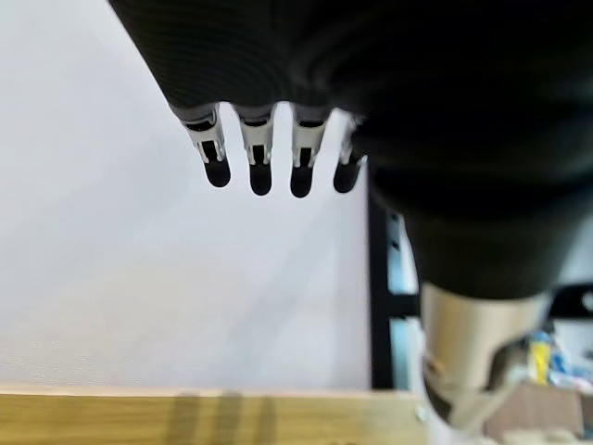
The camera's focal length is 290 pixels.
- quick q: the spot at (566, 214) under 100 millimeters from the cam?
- Yes.
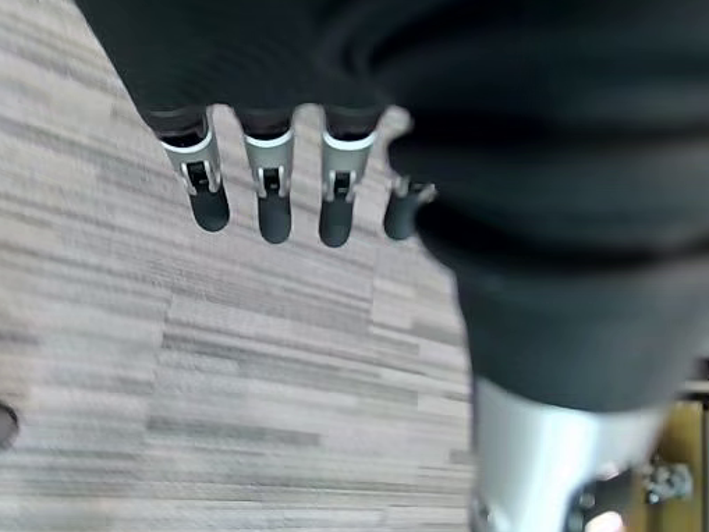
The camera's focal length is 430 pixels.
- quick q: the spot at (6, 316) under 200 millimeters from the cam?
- No.
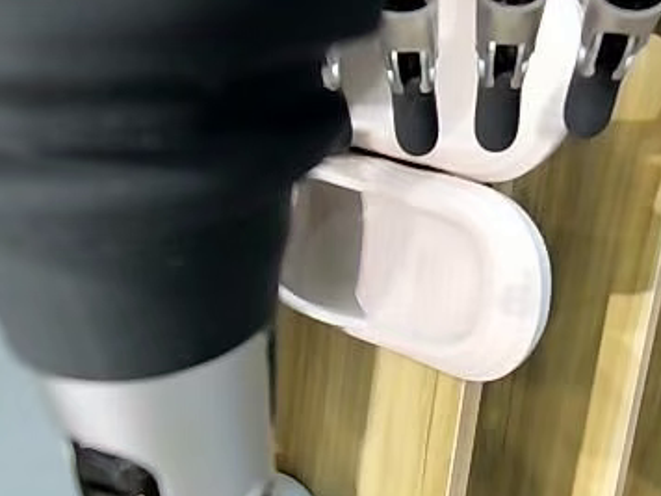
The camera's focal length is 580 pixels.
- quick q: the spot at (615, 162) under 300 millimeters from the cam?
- No.
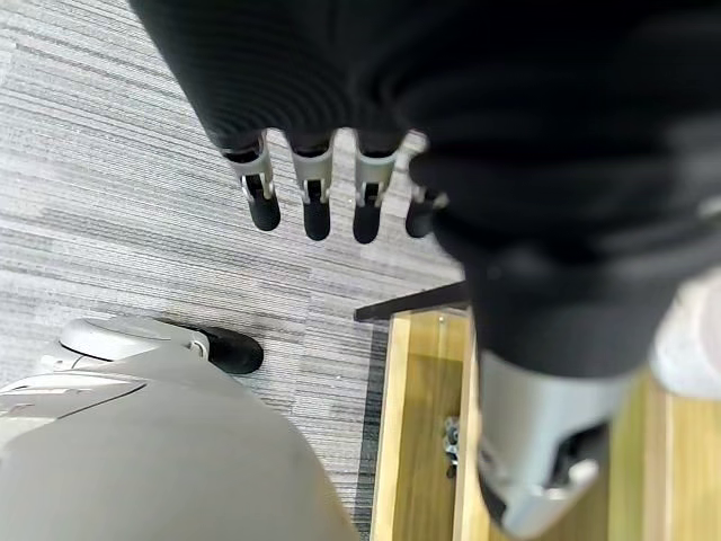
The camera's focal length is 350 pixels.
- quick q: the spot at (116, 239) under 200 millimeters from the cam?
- No.
